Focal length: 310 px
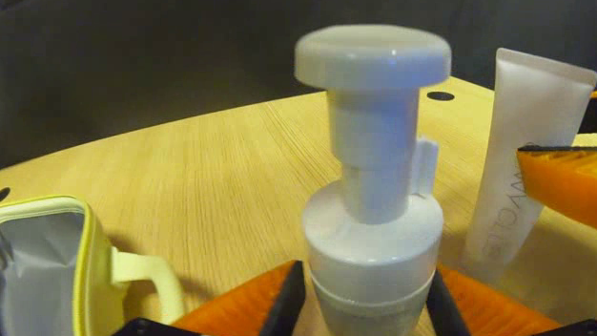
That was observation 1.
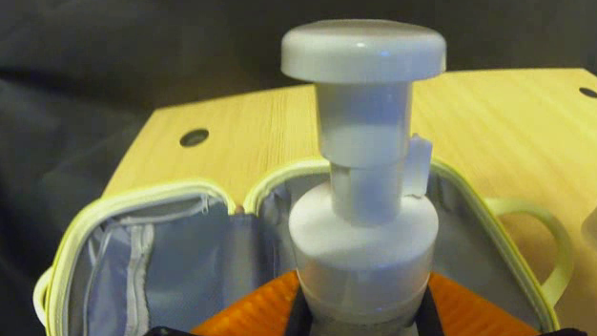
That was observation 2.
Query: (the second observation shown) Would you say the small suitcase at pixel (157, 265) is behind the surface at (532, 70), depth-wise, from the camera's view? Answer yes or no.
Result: no
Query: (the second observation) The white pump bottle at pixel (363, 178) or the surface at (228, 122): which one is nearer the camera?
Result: The white pump bottle at pixel (363, 178), it seems.
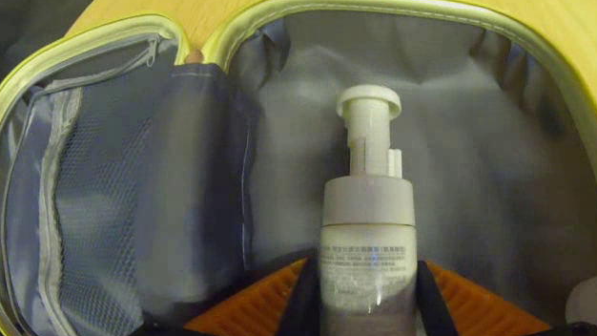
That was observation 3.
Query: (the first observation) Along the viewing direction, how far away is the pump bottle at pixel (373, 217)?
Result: The camera is 3.6 in from the pump bottle at pixel (373, 217).
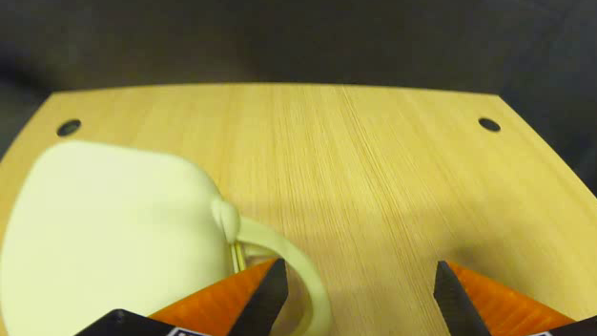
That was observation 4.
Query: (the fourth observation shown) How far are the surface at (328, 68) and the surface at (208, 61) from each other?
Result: About 9.1 in apart.
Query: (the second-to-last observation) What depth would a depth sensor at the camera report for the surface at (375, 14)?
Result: About 7.4 in from the camera.
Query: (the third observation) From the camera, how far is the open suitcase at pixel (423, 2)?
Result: That's 6.8 in.
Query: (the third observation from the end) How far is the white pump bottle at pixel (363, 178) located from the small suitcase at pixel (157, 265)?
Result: Estimated: 12.8 in.
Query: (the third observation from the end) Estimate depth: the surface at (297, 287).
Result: The depth is 5.0 in.
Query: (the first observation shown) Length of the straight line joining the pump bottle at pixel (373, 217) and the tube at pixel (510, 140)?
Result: ~4.0 in
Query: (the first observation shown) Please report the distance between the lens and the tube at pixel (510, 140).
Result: I'd say 5.1 in.
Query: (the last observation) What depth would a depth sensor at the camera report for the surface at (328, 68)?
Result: It's 21.8 in away.
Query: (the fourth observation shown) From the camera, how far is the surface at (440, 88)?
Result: About 23.1 in from the camera.
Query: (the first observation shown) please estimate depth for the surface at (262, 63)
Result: It's about 20.6 in away.
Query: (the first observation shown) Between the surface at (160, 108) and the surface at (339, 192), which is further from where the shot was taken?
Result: The surface at (160, 108) lies farther out.
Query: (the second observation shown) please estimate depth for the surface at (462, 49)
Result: Roughly 20.5 in.
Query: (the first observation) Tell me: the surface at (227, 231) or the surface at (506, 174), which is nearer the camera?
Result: It's the surface at (506, 174).
